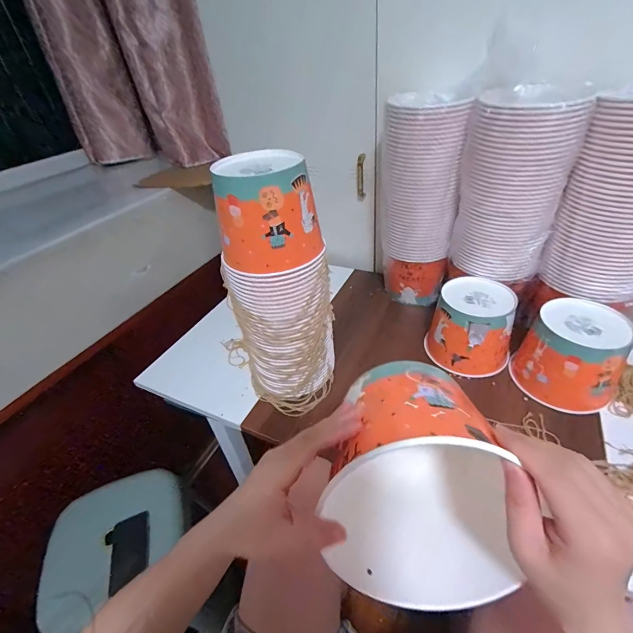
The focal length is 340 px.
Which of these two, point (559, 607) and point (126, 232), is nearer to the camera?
point (559, 607)

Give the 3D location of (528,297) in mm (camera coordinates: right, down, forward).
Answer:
(465, -41, 748)

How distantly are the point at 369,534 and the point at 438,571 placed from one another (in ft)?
0.198

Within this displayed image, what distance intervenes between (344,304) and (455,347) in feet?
1.045

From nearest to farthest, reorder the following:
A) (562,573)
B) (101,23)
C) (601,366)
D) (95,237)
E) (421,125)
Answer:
(562,573), (601,366), (421,125), (95,237), (101,23)

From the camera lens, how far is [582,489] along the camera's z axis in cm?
19.2

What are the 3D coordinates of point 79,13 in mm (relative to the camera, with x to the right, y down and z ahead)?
(-928, -1187, 1339)

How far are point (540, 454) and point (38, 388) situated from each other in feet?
3.264

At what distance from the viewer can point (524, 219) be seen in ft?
2.049

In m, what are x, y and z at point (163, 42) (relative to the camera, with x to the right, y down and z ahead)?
(-0.543, -0.972, 1.212)

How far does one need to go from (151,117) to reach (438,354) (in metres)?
1.455

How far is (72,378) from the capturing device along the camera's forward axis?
0.851 meters

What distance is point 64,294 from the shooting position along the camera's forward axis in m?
0.906

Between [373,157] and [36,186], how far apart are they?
1.258 m

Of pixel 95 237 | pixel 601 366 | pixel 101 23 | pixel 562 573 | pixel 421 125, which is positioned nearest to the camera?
pixel 562 573

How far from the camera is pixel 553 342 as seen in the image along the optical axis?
56.1 cm

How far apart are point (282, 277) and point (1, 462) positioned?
31.45 inches

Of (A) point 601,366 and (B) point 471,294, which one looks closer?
(A) point 601,366

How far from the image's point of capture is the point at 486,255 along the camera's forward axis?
67.4 cm

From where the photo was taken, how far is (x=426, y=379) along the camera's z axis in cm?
30.6

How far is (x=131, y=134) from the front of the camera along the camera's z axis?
1590 millimetres

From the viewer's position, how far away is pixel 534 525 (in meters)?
0.206
